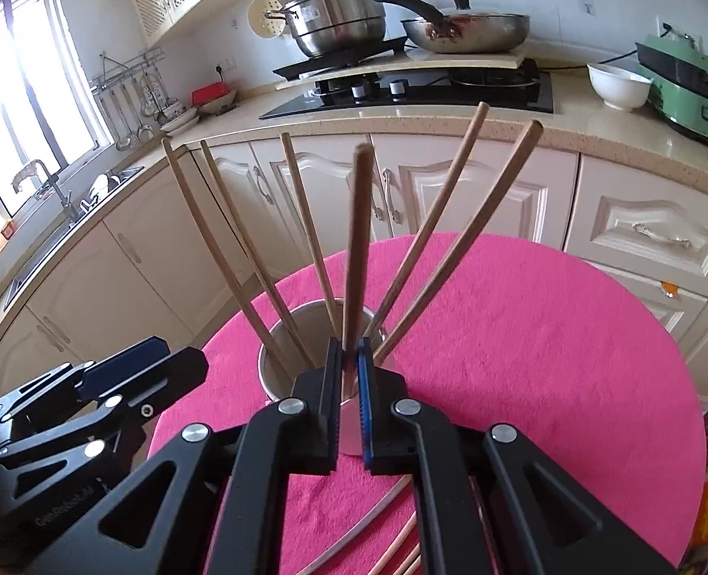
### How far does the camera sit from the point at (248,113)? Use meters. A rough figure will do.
0.94 meters

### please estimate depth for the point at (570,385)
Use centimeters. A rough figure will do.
21 centimeters

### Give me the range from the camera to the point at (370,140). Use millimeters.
578 millimeters

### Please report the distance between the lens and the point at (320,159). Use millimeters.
692 millimeters

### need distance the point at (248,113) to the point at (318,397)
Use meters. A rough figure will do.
1.13 meters

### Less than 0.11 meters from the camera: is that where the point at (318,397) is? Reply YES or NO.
YES

